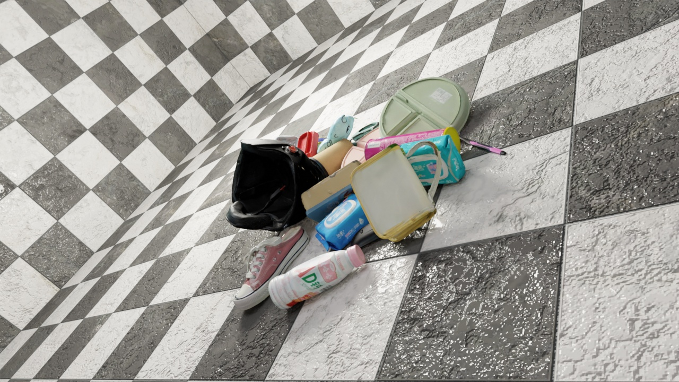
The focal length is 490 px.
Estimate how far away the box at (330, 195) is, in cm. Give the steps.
Edge pixels: (302, 202), (360, 163)
True size across the view ≈ 16.3 cm
Size in the image = √((360 - 302)² + (202 - 163)²) = 70 px
Depth = focal length × true size / size in the image = 490 × 16.3 / 70 = 114.1 cm
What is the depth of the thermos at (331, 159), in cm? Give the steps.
Edge pixels: (320, 164), (353, 145)
True size across the view ≈ 10.5 cm
Size in the image = √((353 - 320)² + (164 - 145)²) = 38 px
Depth = focal length × true size / size in the image = 490 × 10.5 / 38 = 135.4 cm
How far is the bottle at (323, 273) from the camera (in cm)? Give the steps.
Edge pixels: (270, 298), (362, 252)
True size across the view ≈ 20.1 cm
Size in the image = √((362 - 270)² + (298 - 252)²) = 103 px
Depth = focal length × true size / size in the image = 490 × 20.1 / 103 = 95.6 cm
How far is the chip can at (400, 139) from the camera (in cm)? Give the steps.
Edge pixels: (364, 147), (460, 139)
True size across the view ≈ 21.3 cm
Size in the image = √((460 - 364)² + (147 - 139)²) = 96 px
Depth = focal length × true size / size in the image = 490 × 21.3 / 96 = 108.7 cm
